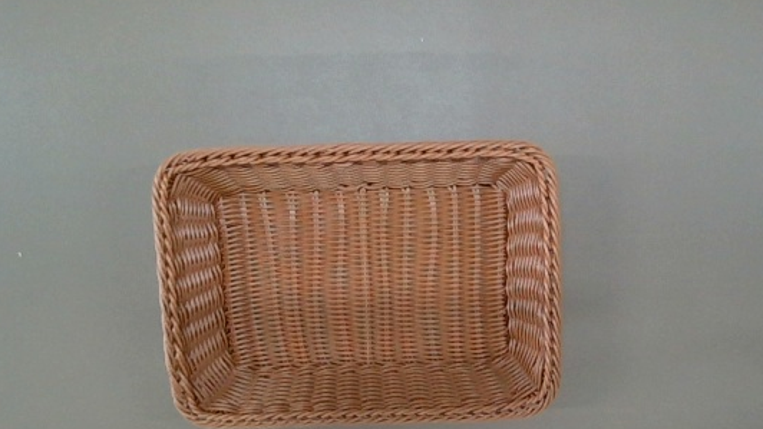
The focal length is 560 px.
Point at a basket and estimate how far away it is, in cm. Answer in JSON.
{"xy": [356, 283], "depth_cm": 53.3}
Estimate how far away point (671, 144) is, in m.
0.53
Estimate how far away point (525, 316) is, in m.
0.51
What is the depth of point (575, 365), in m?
0.55
